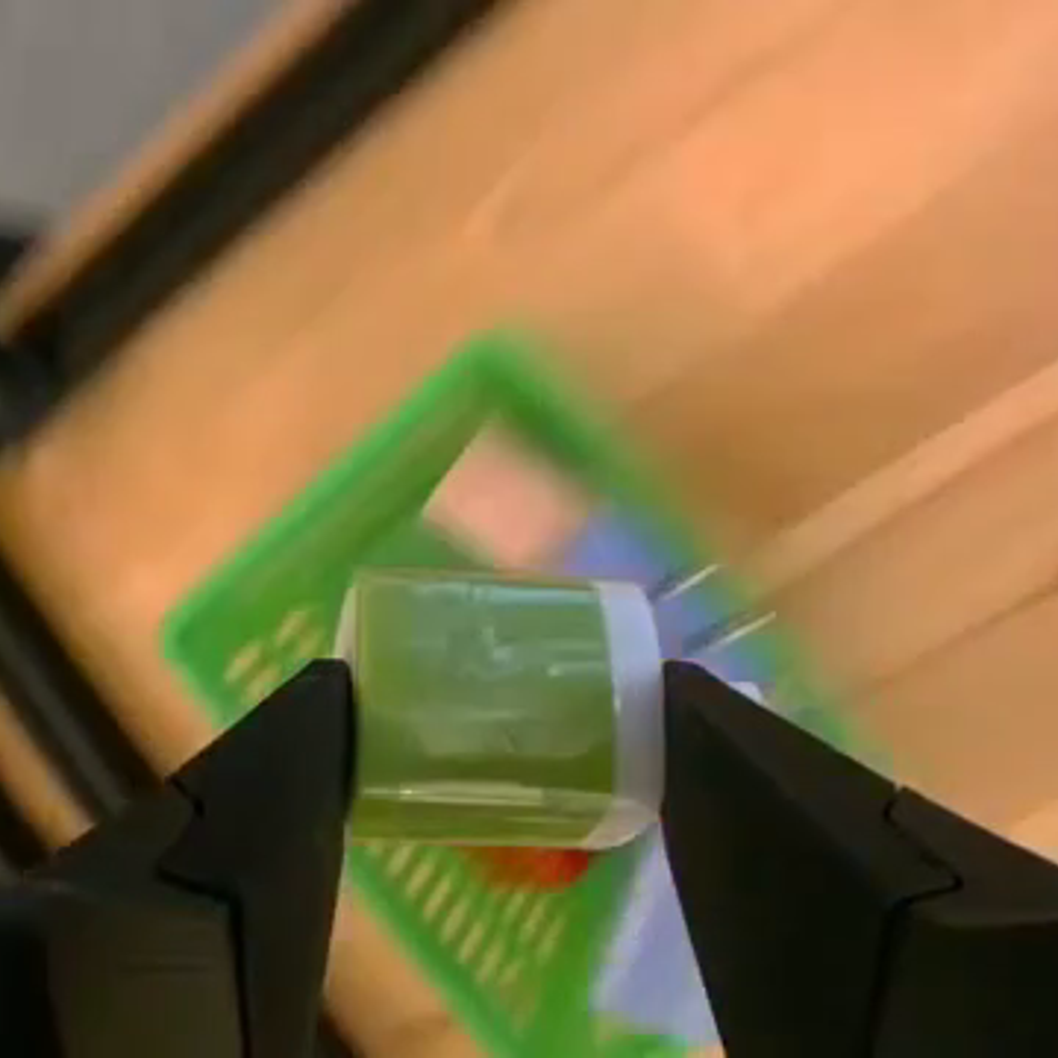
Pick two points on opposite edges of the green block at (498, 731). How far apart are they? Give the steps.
Actual span: about 3.0 cm
Opposite edges: (494, 844), (505, 571)
Apparent span = sqrt((505 - 494)^2 + (844 - 571)^2) = 273 px
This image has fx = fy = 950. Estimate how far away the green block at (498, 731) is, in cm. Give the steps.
Distance = focal length * actual span / apparent span = 950 * 3.0 / 273 = 10.4 cm
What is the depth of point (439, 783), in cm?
9.8
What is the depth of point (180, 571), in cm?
28.8
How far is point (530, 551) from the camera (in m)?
0.210
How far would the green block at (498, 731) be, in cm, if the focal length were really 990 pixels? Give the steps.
Distance = focal length * actual span / apparent span = 990 * 3.0 / 273 = 10.9 cm
